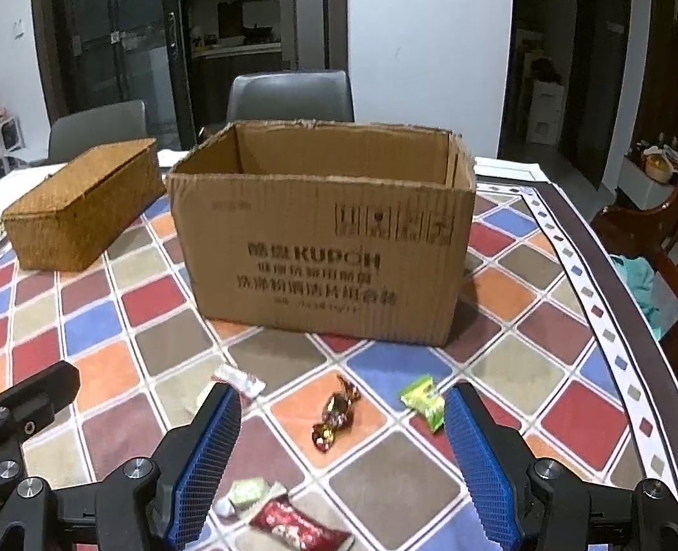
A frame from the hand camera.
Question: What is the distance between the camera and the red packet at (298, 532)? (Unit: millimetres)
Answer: 197 mm

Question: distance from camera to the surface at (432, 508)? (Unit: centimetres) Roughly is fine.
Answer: 22 cm

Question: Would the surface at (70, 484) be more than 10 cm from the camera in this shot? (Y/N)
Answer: Y

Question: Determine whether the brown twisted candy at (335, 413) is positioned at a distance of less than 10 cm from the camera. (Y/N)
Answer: N

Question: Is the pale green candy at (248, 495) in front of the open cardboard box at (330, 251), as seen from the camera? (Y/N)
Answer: Y

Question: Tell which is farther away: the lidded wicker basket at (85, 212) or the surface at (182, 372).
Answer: The lidded wicker basket at (85, 212)

